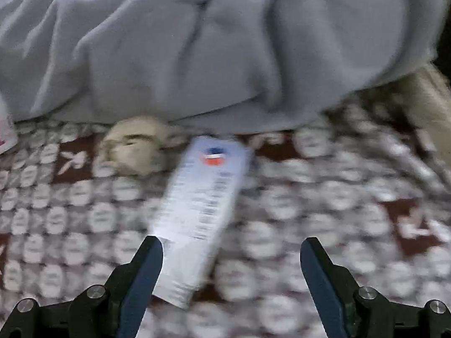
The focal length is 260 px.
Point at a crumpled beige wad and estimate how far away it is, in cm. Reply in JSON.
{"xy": [135, 150], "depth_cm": 19.0}
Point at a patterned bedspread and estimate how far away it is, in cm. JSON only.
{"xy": [276, 324], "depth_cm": 15.0}
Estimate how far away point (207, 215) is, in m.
0.169
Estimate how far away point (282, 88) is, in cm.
21.1
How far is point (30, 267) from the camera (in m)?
0.162
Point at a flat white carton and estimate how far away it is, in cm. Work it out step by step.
Pixel: (199, 220)
Edge pixels: (160, 204), (224, 231)
Size in the image = √((224 − 160)² + (231 − 204)²) = 69 px
True size ≈ 4.8 cm
Distance from the camera = focal length × true size ÷ size in the image = 260 × 4.8 ÷ 69 = 18.1 cm
